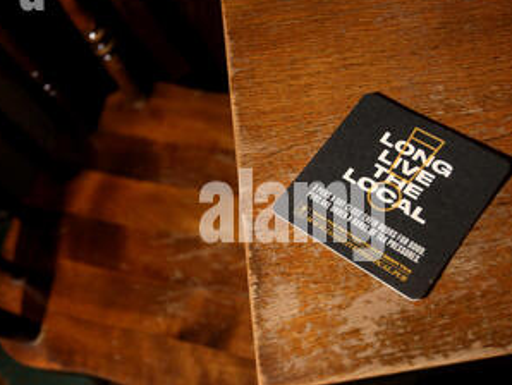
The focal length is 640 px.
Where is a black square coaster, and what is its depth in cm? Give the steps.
Pixel: (394, 193)
Endpoints: (274, 205), (511, 174)
Apparent size = √((511 − 274)² + (205 − 174)²) = 239 px
True size ≈ 11.8 cm
Depth = focal length × true size ÷ apparent size = 640 × 11.8 ÷ 239 = 31.6 cm
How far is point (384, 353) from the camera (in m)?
0.287
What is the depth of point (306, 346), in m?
0.292
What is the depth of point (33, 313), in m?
0.426
